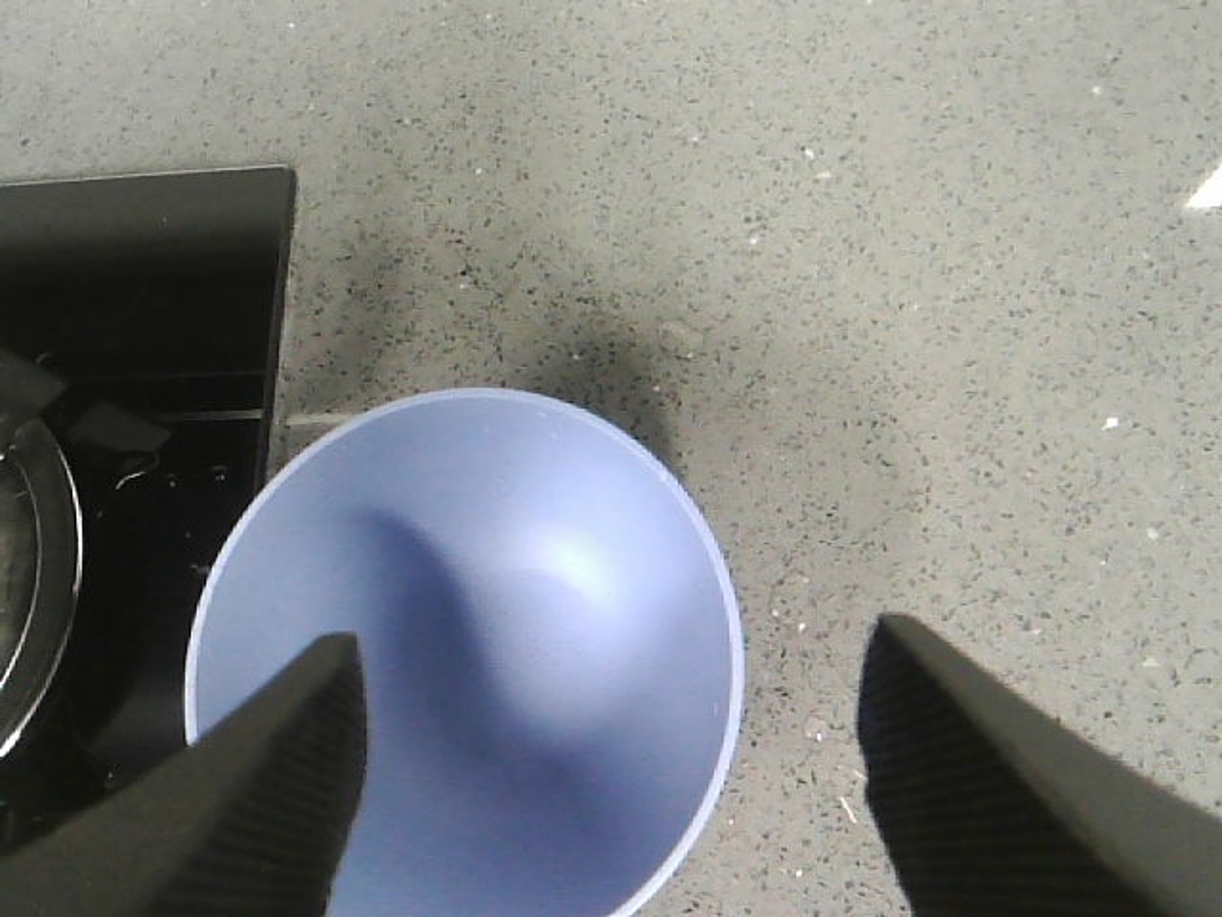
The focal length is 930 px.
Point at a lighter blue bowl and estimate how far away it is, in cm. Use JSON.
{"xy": [527, 577], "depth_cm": 31.7}
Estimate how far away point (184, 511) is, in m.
0.347
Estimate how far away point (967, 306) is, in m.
0.338
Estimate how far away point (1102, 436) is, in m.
0.319
